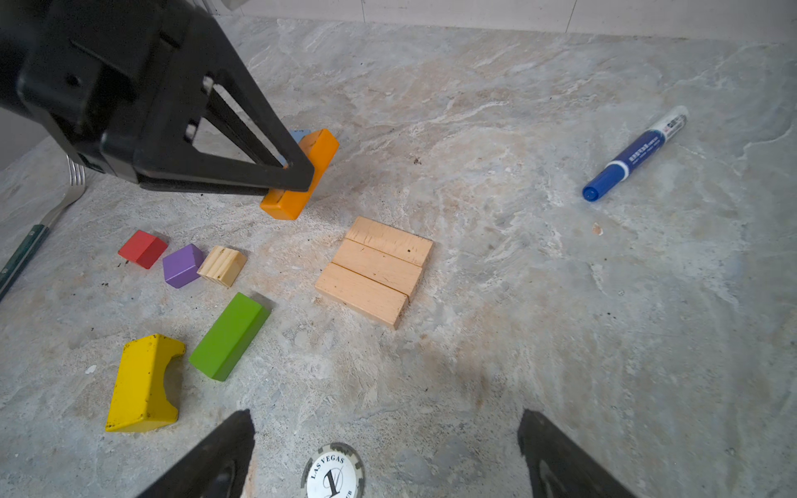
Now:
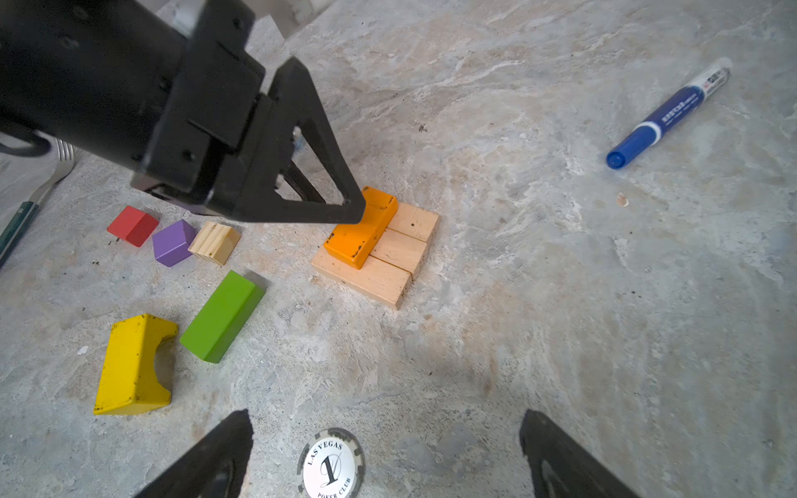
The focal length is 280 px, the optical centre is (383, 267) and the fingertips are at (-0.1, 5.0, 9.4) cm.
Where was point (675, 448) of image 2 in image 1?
[649, 457]
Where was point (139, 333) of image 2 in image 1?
[151, 352]
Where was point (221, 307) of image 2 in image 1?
[229, 327]
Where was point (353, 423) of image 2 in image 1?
[354, 437]
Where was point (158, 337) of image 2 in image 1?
[168, 356]
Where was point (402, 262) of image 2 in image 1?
[399, 285]
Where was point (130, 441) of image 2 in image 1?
[137, 459]
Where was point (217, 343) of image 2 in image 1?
[224, 362]
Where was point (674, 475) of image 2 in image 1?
[648, 482]
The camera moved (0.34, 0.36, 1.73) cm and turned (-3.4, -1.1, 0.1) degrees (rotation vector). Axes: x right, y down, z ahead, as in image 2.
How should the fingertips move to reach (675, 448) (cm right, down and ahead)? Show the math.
In image 1: (649, 457)
Lens distortion: small
With the camera's turn undone = (649, 457) rotated by (3.4, 1.1, -0.1) degrees = (649, 436)
Disparity in x = 649 − 675 = -26 px
Pixels from centre = 649 − 383 = 266 px
Depth = (focal length × move right − pixels from centre × move ahead) ÷ disparity = (280 × 0.34 − 266 × 1.73) ÷ (-26) = (95.2 − 460.18) ÷ (-26) = -364.98 ÷ (-26) = 14.0 cm
Right of the camera ≈ 14.8 cm
Down from the camera ≈ 8.4 cm
From the fingertips = (right, down, depth) − fingertips = (14.8, 8.4, 14.0) − (-0.1, 5.0, 9.4) = (14.9, 3.4, 4.6) cm
Would closing now pinch that exact spot? no
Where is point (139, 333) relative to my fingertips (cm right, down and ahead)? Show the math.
In image 1: (151, 352)
Lens distortion: small
With the camera's turn undone = (151, 352) rotated by (3.4, 1.1, -0.1) degrees = (164, 333)
Disparity in x = 164 − 139 = 25 px
Pixels from centre = 164 − 383 = -219 px
Depth = (focal length × move right − pixels from centre × move ahead) ÷ disparity = (280 × 0.34 − (-219) × 1.73) ÷ 25 = (95.2 − (-378.87)) ÷ 25 = 474.07 ÷ 25 = 19.0 cm
Right of the camera ≈ -16.6 cm
Down from the camera ≈ 4.1 cm
From the fingertips = (right, down, depth) − fingertips = (-16.6, 4.1, 19.0) − (-0.1, 5.0, 9.4) = (-16.5, -0.9, 9.6) cm
Would closing now pinch that exact spot? no
